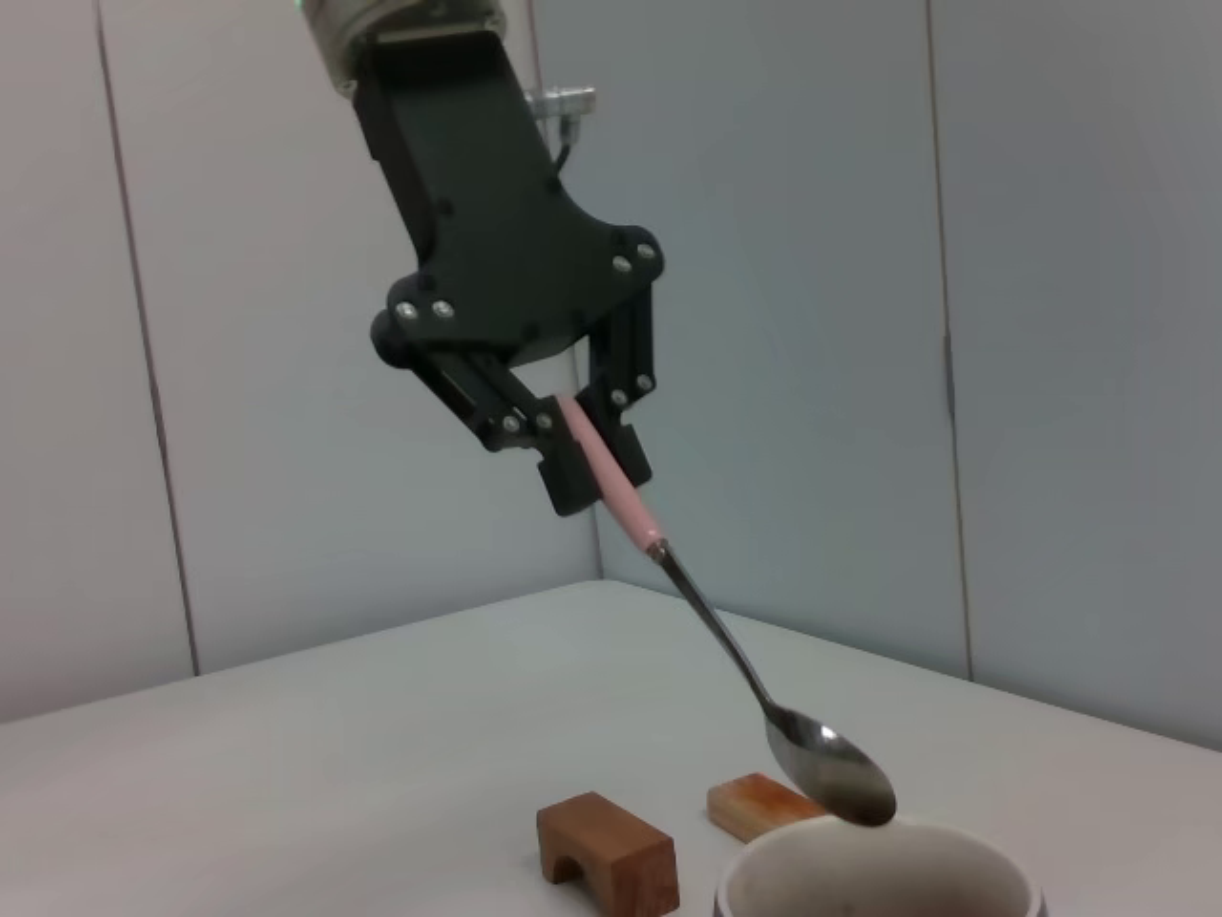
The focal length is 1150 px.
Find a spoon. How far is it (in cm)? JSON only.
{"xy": [860, 803], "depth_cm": 31.1}
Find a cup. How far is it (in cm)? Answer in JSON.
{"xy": [821, 868], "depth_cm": 31.1}
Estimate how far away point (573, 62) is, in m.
0.901
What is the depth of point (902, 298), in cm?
67.3
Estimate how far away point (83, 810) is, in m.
0.601
